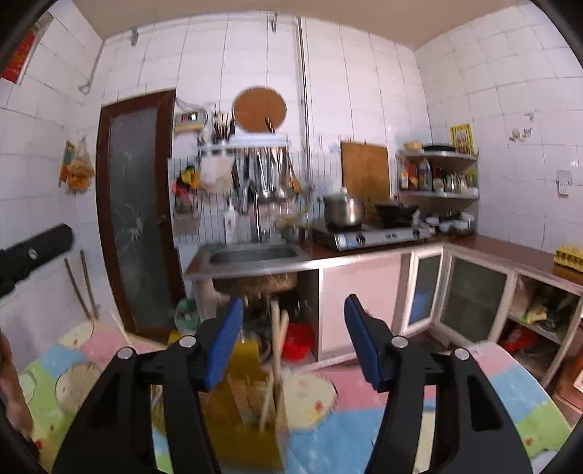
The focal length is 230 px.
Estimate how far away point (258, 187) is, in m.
1.366
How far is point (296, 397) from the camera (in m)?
0.287
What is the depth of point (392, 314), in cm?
131.8
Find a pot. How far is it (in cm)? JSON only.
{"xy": [343, 211], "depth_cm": 121.7}
